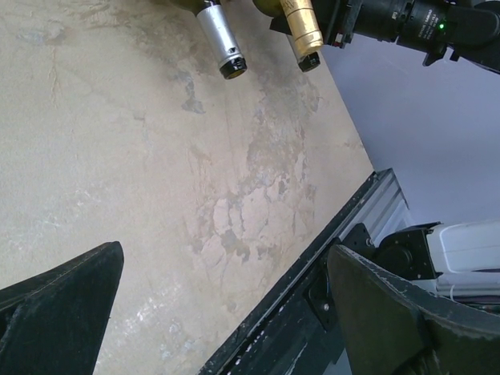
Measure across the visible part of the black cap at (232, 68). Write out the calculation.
Physical size ≈ 2.7 cm
Endpoints: (223, 74), (245, 61)
Size in pixels = √((245 − 223)² + (74 − 61)²) = 26 px
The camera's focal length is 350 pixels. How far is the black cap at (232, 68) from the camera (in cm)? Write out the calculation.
Distance from the camera = focal length × physical size / size in pixels = 350 × 2.7 / 26 = 36.3 cm
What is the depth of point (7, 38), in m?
0.298
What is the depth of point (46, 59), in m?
0.316
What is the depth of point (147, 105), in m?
0.378
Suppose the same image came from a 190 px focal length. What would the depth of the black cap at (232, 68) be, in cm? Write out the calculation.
Distance from the camera = focal length × physical size / size in pixels = 190 × 2.7 / 26 = 19.7 cm
